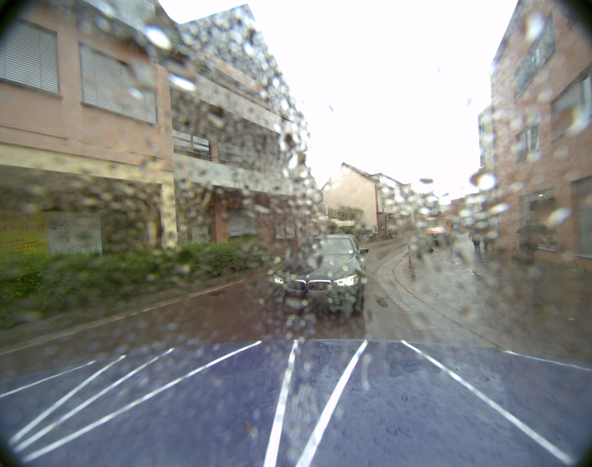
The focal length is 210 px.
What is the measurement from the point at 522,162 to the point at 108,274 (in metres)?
15.4

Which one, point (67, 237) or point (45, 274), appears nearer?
point (45, 274)

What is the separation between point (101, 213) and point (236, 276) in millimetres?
5202

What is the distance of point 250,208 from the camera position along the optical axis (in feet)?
39.4

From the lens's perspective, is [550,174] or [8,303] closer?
[8,303]

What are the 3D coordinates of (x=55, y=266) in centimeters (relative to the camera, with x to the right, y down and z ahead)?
(-446, 56, 383)

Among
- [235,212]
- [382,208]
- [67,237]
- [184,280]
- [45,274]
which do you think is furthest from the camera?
[382,208]

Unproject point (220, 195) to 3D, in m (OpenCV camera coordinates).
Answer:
(-3.96, -2.04, 10.67)

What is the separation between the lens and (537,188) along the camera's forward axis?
8.14 m

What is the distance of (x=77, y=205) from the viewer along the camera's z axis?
273 inches

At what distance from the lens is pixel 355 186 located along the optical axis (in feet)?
95.4

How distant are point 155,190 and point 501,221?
56.2 ft

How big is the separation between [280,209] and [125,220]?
26.5 ft

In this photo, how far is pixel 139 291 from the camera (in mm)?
4988

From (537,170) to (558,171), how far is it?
1.49 meters

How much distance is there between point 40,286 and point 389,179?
3320 centimetres

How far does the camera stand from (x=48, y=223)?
6535 millimetres

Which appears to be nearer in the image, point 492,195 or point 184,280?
point 184,280

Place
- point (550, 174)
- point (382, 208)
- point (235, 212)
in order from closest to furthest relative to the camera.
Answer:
point (550, 174)
point (235, 212)
point (382, 208)

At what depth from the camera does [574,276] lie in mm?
6356

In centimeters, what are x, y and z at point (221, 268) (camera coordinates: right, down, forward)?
(-250, 110, 688)

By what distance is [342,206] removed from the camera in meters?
25.1

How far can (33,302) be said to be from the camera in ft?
11.6
